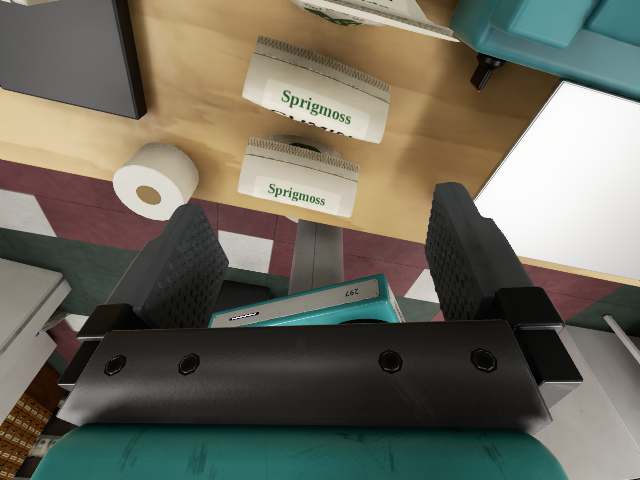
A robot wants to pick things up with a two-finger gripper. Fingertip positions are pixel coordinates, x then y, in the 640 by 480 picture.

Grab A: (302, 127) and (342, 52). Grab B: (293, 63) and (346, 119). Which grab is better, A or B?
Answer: A

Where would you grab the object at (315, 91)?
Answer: [[301, 133], [338, 41]]

